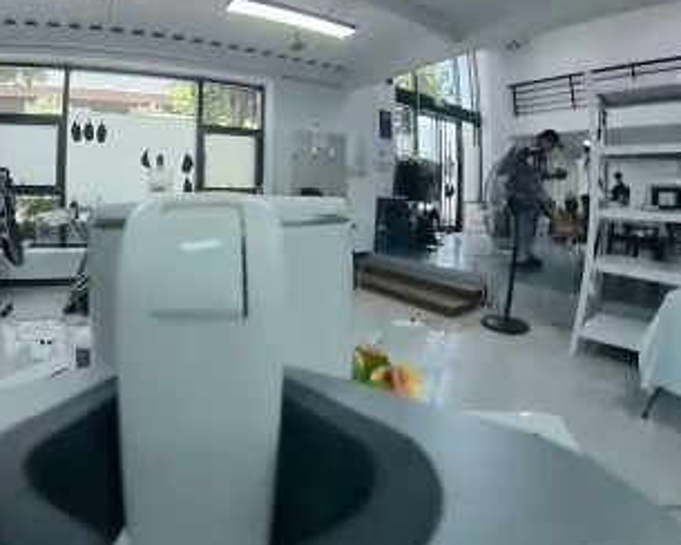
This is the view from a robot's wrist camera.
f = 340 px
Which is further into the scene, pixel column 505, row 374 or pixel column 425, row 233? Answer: Pixel column 425, row 233
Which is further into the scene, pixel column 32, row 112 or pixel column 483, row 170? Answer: Pixel column 483, row 170
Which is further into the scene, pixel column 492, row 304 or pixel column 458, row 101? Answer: Pixel column 458, row 101
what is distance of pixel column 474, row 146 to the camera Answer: 5.81 m
